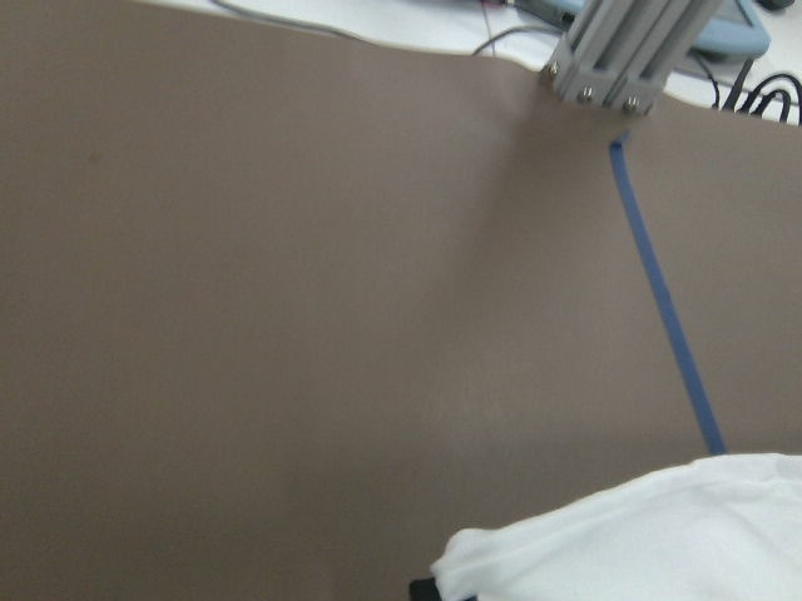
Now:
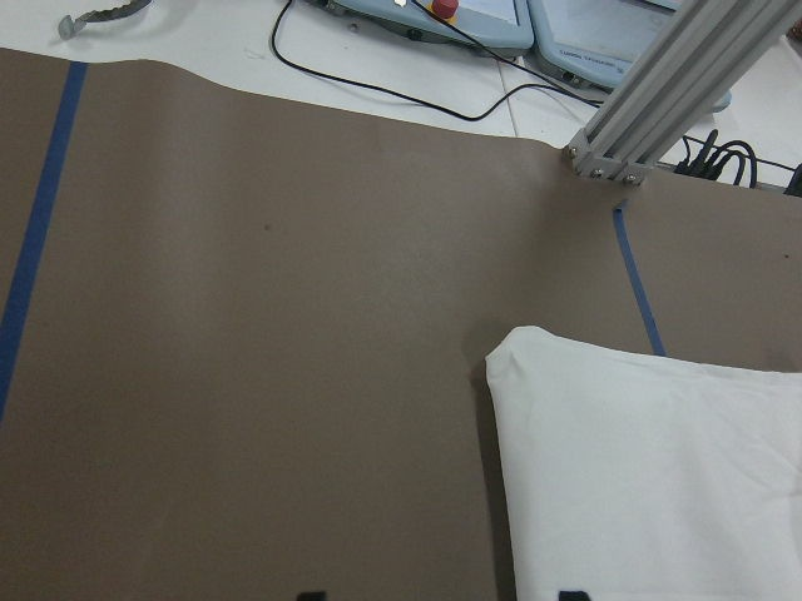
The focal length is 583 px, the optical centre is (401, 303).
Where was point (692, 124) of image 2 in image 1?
[712, 15]
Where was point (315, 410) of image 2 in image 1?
[119, 412]
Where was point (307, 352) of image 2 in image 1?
[124, 327]
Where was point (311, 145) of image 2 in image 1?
[184, 60]
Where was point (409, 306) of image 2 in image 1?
[298, 263]
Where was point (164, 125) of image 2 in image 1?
out of view
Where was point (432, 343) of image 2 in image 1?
[328, 315]
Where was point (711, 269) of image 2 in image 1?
[749, 220]
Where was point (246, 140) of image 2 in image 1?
[89, 53]
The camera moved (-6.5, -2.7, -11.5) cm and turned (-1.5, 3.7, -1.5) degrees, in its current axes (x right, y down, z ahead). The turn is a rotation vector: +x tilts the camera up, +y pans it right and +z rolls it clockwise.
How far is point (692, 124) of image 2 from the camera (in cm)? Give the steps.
Match in image 1: (712, 15)
Lens distortion: small
Corrected for the turn = (712, 15) rotated by (1.5, -3.7, 1.5) degrees = (676, 13)
Shift in y = 13 - 124 = -111 px
Pixels from centre = 13 - 303 = -290 px
Depth = (focal length × move down - pixels from centre × move ahead) / shift = (583 × (-2.7) - (-290) × (-11.5)) / (-111) = (-1574.1 - 3335) / (-111) = -4909.1 / (-111) = 44.2 cm
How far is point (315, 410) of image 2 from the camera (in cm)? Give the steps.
Match in image 1: (119, 412)
Lens distortion: small
Corrected for the turn = (119, 412) rotated by (1.5, -3.7, 1.5) degrees = (70, 392)
Shift in x = 70 - 315 = -245 px
Pixels from centre = 70 - 401 = -331 px
Depth = (focal length × move right - pixels from centre × move ahead) / shift = (583 × (-6.5) - (-331) × (-11.5)) / (-245) = (-3789.5 - 3806.5) / (-245) = -7596 / (-245) = 31.0 cm
